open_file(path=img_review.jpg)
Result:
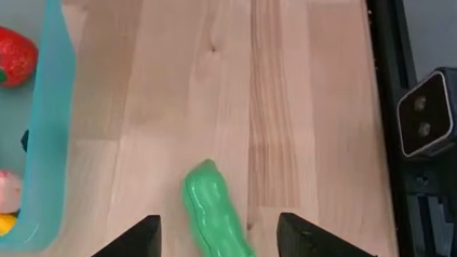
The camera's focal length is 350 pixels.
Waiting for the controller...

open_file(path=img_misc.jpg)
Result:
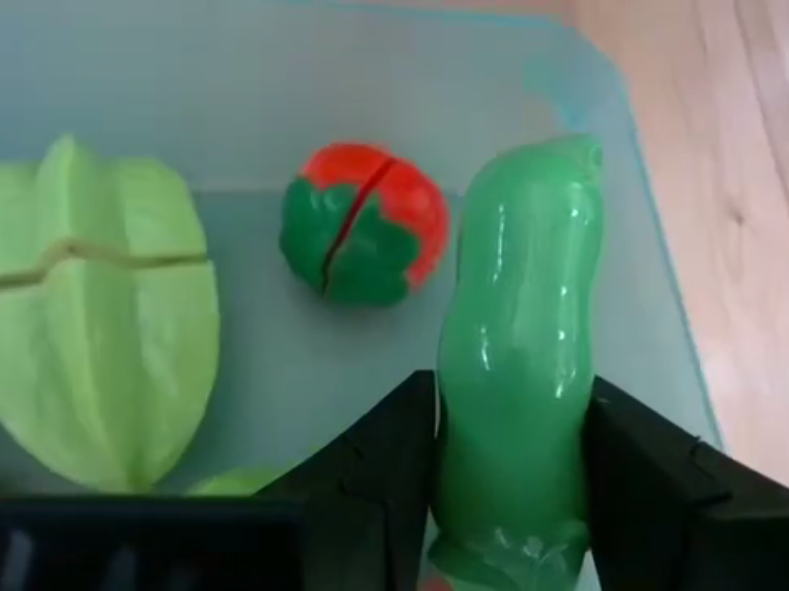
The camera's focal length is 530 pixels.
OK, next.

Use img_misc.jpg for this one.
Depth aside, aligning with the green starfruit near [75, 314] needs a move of eight centimetres to the left and two centimetres up.
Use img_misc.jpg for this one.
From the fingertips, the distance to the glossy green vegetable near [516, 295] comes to three centimetres.
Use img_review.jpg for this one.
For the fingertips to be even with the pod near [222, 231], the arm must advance eight centimetres.
